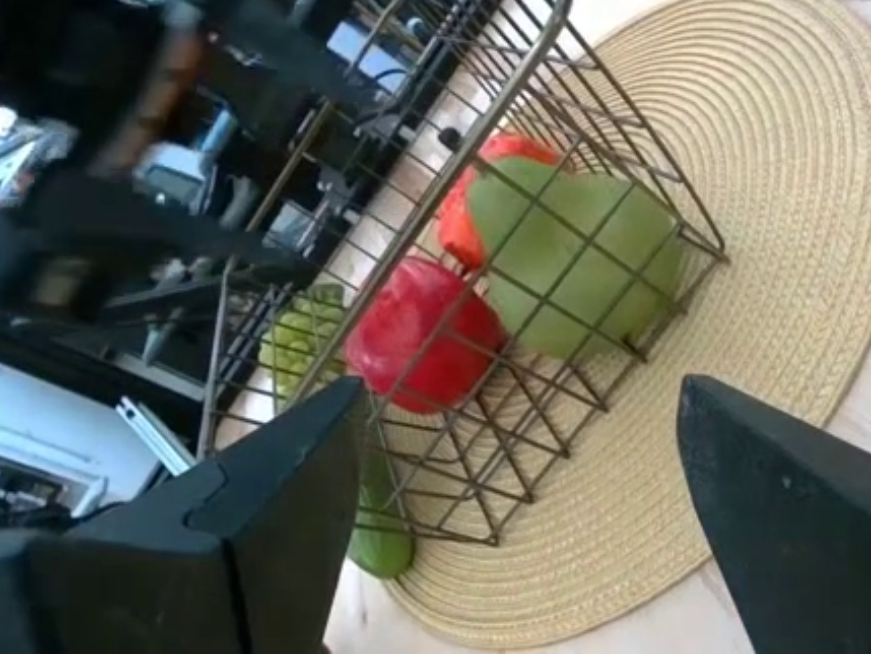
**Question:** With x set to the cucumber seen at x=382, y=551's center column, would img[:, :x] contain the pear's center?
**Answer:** no

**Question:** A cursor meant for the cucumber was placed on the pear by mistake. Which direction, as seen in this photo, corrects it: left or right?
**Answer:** left

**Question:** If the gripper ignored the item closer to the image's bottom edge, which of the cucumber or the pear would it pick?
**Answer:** the pear

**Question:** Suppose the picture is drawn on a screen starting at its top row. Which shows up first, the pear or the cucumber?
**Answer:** the pear

